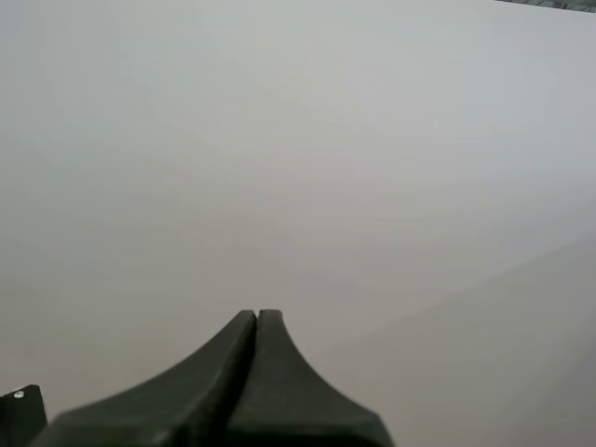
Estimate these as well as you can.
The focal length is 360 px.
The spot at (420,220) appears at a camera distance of 42.9 cm.
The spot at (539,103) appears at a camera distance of 38.9 cm.
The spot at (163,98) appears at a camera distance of 42.0 cm.
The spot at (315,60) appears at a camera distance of 39.7 cm.
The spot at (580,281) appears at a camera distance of 43.3 cm.
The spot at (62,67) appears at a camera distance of 42.1 cm.
